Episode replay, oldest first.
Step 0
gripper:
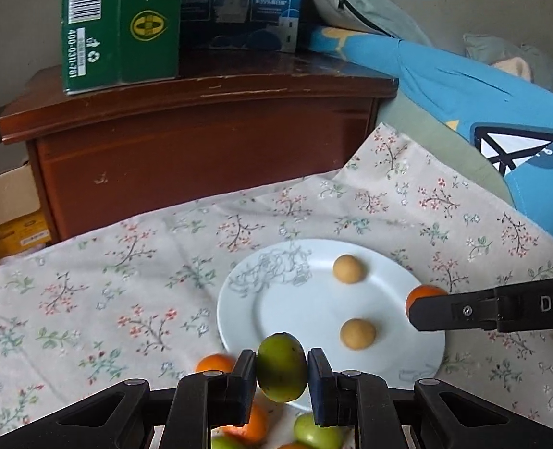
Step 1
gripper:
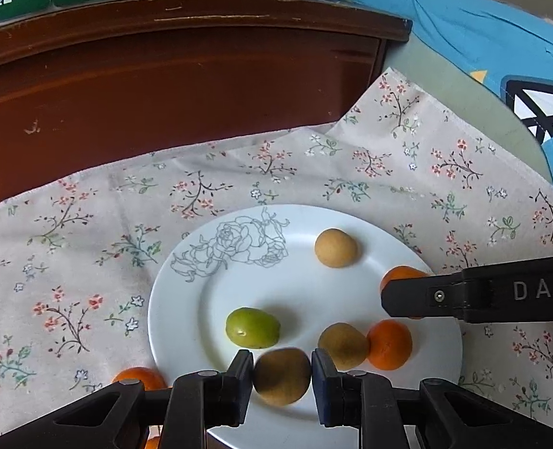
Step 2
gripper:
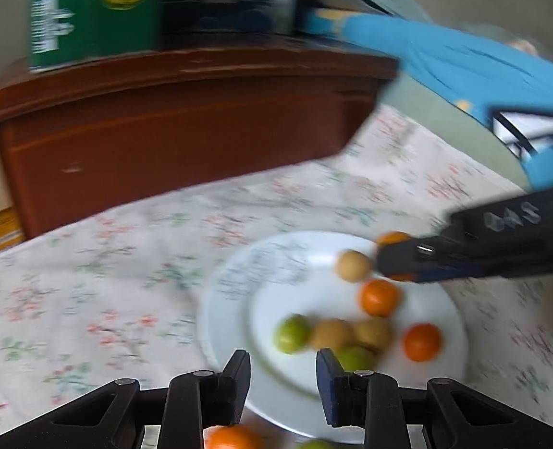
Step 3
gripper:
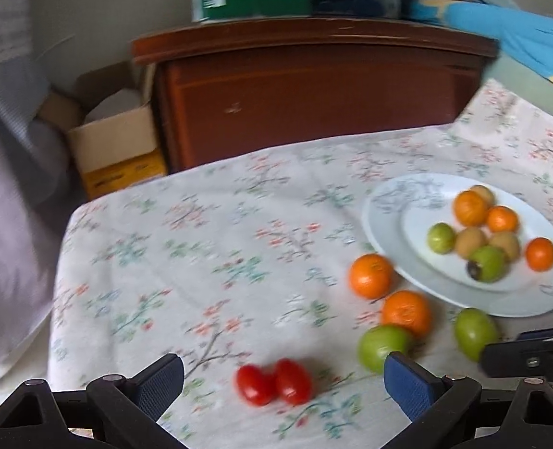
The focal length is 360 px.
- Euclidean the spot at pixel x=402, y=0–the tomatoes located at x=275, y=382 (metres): 0.71
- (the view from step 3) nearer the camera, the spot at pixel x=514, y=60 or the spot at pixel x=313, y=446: spot at pixel x=313, y=446
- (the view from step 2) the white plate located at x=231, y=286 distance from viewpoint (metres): 0.27
